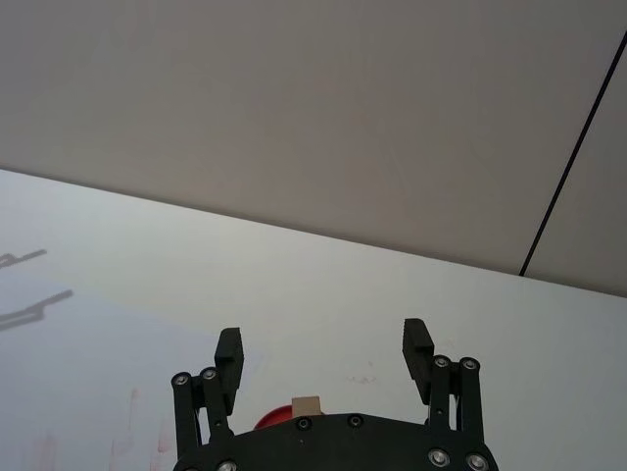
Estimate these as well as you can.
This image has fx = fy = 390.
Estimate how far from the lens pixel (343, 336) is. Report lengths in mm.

Approximately 348 mm.

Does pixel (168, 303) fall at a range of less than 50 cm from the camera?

yes

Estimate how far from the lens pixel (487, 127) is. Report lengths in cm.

36.6 cm from the camera.

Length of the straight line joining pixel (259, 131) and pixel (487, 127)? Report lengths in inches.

It comes to 9.3 in.

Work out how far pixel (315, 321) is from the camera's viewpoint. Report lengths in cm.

35.9 cm, roughly.

